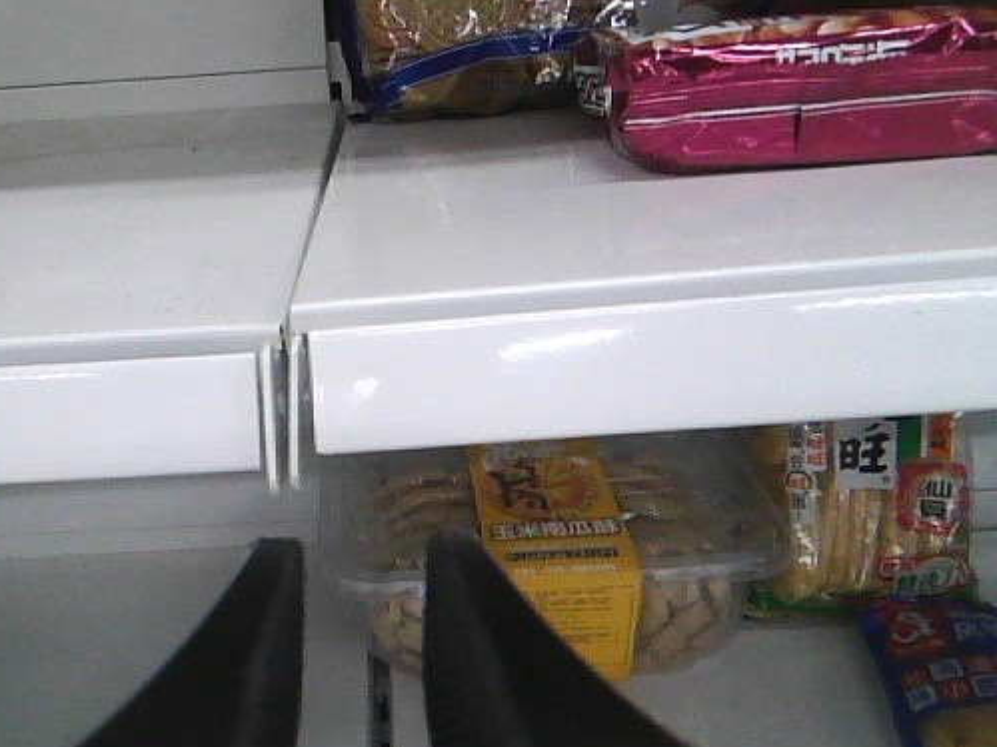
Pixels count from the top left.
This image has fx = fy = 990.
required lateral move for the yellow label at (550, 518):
right
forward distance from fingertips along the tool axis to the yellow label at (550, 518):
35 centimetres
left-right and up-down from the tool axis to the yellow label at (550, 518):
right 10 centimetres / down 19 centimetres
